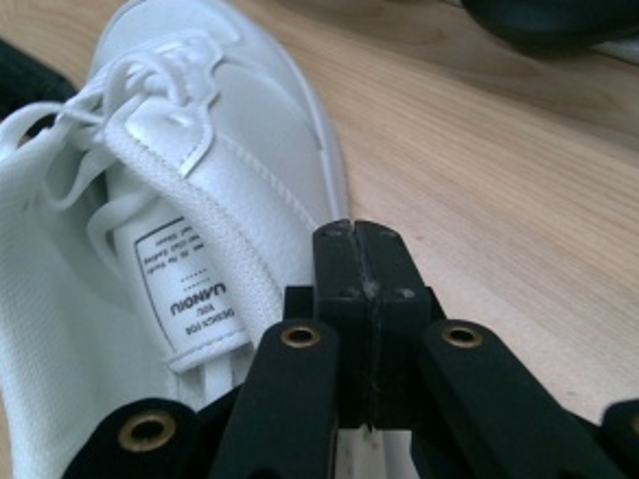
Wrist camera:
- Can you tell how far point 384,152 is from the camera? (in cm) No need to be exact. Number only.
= 21
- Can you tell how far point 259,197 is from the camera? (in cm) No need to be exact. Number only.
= 14
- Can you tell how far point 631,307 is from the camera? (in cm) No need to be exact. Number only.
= 16
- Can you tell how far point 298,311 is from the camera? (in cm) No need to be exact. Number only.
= 9
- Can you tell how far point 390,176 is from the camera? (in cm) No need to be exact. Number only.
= 21
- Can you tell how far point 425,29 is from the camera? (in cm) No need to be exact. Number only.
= 24
